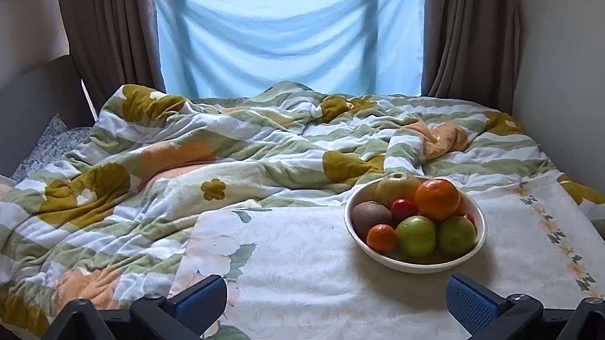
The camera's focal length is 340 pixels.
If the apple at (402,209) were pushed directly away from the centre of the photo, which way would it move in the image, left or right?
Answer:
Right.
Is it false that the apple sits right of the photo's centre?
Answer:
No.
